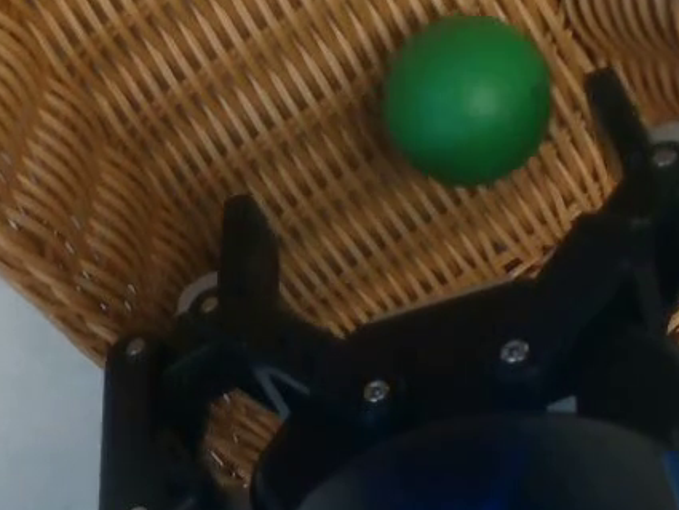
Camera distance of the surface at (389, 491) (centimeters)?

11.7 cm

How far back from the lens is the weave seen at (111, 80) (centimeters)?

27.4 cm

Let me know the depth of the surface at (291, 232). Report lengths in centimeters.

30.5 cm

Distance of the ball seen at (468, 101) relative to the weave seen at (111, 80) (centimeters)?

10.0 cm

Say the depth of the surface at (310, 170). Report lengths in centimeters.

29.5 cm

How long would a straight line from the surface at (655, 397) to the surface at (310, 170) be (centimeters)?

17.4 cm

